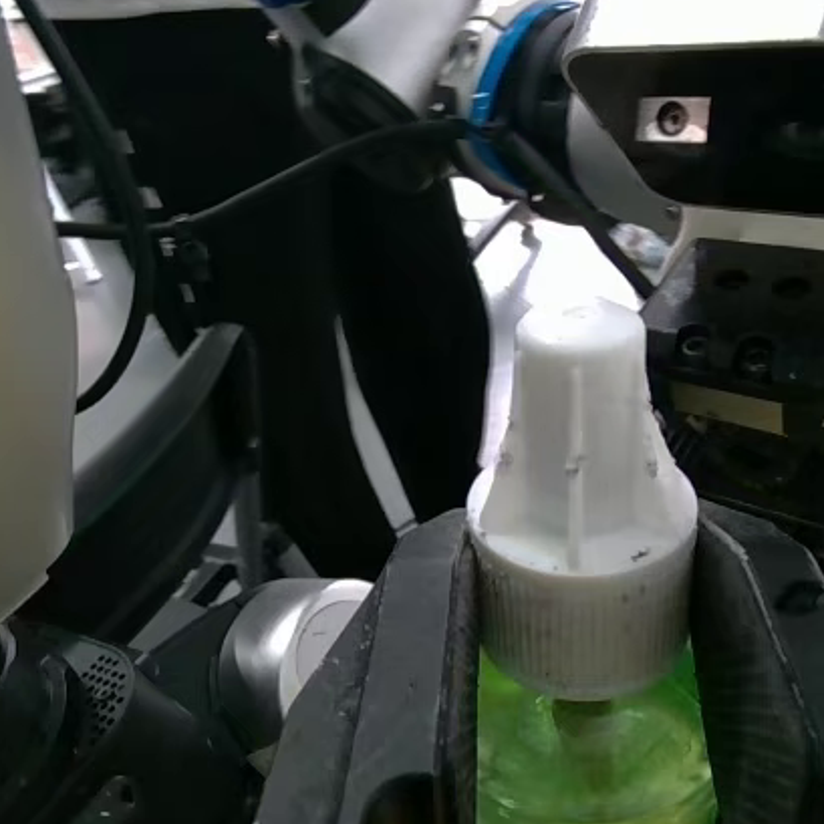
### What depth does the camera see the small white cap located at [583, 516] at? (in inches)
3.3 inches

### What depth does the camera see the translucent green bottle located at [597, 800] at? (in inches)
4.0 inches

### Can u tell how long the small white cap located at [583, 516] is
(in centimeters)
4.4 centimeters

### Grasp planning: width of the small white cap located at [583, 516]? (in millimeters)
26 millimeters

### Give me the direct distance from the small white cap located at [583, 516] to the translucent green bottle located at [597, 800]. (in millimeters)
43 millimeters

